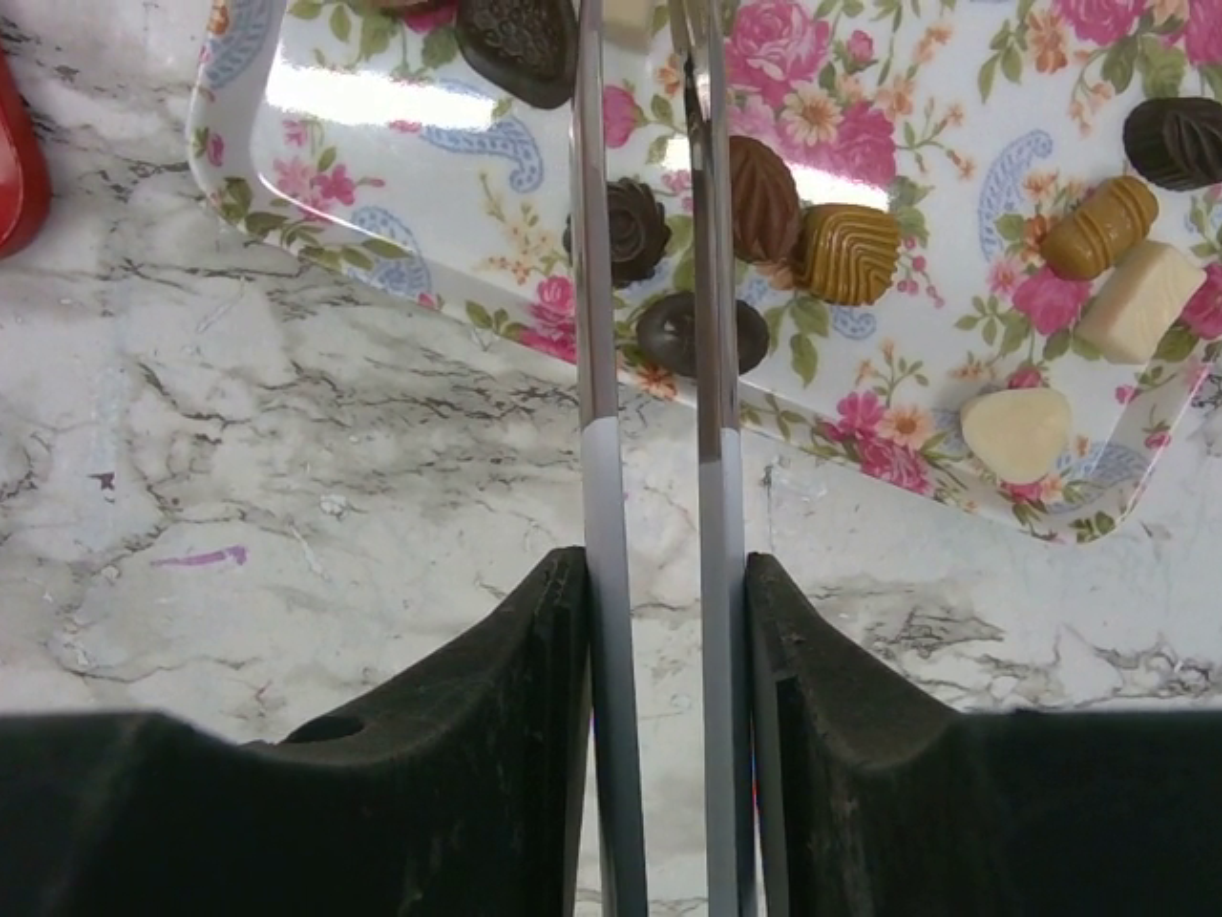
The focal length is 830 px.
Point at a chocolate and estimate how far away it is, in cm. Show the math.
Location: (1186, 142)
Opposite edges: (1186, 98), (1186, 190)
Span in the image = 190 - 98 = 92 px
Real span ≈ 2.6 cm
Distance = focal length * real span / span in the image = 830 * 2.6 / 92 = 23.5 cm
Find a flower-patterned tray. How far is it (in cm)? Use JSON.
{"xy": [940, 106], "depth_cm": 23.8}
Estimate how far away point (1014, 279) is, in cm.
25.8
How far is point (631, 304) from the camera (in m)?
0.24
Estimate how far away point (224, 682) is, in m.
0.26
